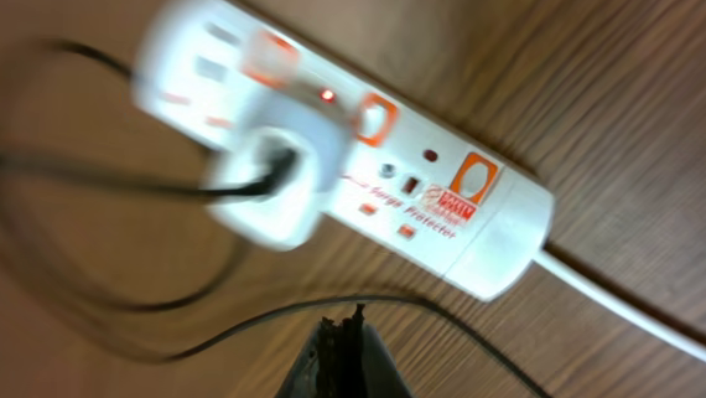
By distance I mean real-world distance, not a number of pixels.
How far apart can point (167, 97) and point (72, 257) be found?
16.9 centimetres

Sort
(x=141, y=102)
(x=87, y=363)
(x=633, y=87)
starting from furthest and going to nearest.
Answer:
(x=87, y=363) → (x=141, y=102) → (x=633, y=87)

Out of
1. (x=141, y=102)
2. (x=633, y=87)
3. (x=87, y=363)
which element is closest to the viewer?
(x=633, y=87)

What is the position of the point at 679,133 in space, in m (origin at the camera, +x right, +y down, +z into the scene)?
(0.151, -0.030, 0.183)

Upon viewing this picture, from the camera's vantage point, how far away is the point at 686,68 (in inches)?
6.80

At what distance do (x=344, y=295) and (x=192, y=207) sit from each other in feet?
0.359

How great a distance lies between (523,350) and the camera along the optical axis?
249 mm

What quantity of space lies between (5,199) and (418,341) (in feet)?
0.967

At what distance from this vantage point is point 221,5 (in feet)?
0.575

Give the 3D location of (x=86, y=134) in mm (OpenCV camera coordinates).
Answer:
(-161, -39, 240)

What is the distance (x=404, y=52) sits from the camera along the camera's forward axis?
190 mm

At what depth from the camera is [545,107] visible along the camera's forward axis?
18.9cm

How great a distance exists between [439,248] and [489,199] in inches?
1.41

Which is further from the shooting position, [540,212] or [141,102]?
[141,102]

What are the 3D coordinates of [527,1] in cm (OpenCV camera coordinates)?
(7.6, -8.6, 17.3)

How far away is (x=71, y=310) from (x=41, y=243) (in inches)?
2.33

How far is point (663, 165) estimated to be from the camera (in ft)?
0.625

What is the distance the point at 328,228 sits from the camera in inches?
9.34

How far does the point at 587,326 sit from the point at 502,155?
11.9 centimetres

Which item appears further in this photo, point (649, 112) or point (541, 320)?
point (541, 320)

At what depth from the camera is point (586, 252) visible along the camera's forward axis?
0.215 metres

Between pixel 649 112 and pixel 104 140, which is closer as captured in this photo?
pixel 649 112

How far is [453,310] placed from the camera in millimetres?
246
